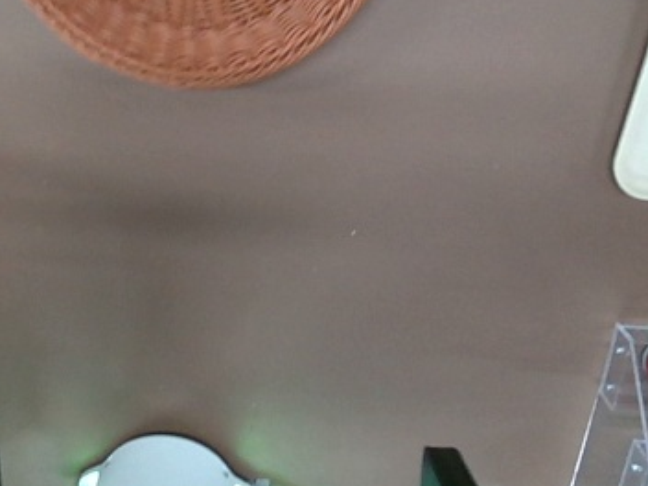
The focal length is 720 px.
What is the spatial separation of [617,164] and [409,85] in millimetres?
188

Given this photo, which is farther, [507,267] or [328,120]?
[507,267]

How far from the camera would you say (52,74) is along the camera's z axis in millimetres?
571

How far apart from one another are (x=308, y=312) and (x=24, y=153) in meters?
0.29

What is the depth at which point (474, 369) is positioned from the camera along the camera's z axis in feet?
2.32

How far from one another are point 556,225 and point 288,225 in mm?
236

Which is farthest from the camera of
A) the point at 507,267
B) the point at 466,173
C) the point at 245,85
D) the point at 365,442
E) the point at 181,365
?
the point at 365,442

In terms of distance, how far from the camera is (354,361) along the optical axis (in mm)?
702

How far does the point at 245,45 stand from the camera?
53.3cm

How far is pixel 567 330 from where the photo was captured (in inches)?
27.14

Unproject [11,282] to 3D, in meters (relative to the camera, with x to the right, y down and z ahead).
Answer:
(-0.296, 0.038, 0.656)

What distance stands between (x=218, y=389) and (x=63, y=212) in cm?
23.3

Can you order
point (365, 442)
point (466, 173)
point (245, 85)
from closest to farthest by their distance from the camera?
point (245, 85) → point (466, 173) → point (365, 442)

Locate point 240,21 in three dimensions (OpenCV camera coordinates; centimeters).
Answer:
(-6.5, -17.1, 54.4)

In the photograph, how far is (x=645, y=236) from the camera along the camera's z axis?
0.65 meters

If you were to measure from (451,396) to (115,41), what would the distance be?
18.12 inches

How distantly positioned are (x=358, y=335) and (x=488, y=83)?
26.1 cm

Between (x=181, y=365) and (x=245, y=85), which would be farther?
(x=181, y=365)

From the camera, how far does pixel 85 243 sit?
2.101 ft

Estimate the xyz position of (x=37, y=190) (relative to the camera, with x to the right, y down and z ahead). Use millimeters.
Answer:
(-254, -47, 616)

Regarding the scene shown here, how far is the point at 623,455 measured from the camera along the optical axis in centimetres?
75.6

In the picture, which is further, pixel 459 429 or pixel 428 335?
pixel 459 429

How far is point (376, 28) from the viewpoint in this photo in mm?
561
